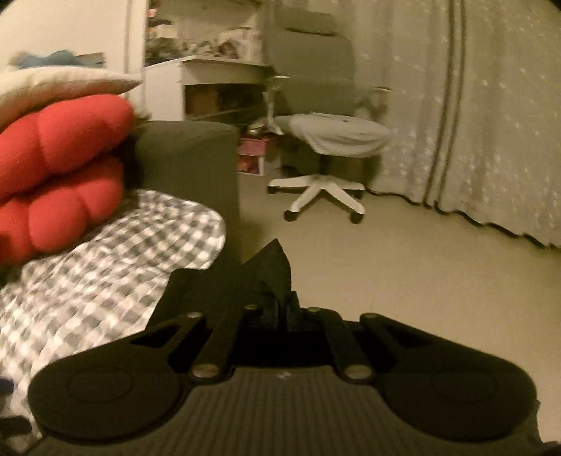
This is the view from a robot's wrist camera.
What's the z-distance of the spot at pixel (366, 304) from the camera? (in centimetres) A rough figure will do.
82 centimetres
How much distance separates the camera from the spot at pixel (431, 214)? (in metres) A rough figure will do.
1.39 metres
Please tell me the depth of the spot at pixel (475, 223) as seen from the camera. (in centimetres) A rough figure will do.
133 centimetres
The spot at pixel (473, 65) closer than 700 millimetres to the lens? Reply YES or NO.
NO
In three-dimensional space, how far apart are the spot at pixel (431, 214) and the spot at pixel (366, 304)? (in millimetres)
910 millimetres
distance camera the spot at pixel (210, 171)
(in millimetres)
491 millimetres
